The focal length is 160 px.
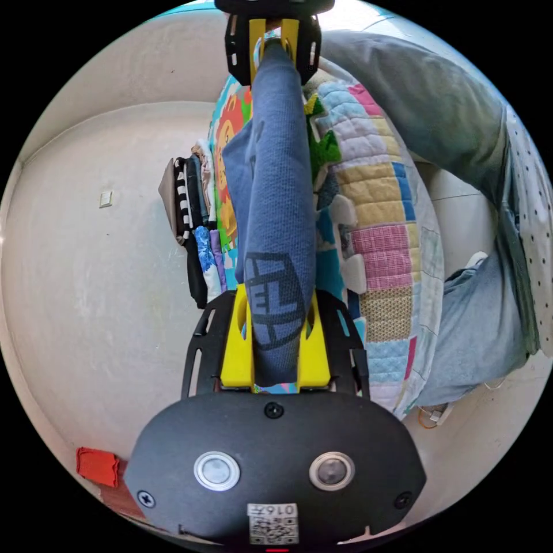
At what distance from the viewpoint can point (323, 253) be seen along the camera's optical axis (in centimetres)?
21.7

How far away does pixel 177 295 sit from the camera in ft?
3.450

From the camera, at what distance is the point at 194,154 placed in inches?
26.41

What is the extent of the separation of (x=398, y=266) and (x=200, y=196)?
909mm

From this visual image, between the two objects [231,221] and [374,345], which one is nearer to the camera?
[374,345]

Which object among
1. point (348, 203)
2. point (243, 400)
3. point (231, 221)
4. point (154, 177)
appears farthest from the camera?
point (154, 177)

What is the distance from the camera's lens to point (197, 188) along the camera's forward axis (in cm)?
71.8

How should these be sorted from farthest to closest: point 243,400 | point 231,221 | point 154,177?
point 154,177 → point 231,221 → point 243,400

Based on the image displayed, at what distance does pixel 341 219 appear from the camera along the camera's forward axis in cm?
19.7

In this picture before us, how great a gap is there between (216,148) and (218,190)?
0.762ft

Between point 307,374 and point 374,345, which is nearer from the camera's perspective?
point 307,374

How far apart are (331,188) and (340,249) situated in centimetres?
9.1

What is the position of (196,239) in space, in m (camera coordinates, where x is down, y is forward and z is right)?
(-0.211, 0.751, -0.412)

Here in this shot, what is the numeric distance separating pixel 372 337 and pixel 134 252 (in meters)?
1.361

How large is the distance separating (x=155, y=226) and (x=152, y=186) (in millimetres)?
330

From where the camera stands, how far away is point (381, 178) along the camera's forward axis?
0.167 m

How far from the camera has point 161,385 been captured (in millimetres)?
901

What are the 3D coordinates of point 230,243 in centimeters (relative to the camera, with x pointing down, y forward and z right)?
(-15.4, 64.2, -19.6)

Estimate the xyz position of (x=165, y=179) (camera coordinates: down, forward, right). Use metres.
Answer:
(-0.620, 0.728, -0.686)

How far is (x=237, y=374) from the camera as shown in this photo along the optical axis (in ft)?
0.205

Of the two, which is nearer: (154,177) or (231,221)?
(231,221)

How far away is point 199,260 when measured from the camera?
30.47 inches

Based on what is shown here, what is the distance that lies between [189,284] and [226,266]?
0.422 meters
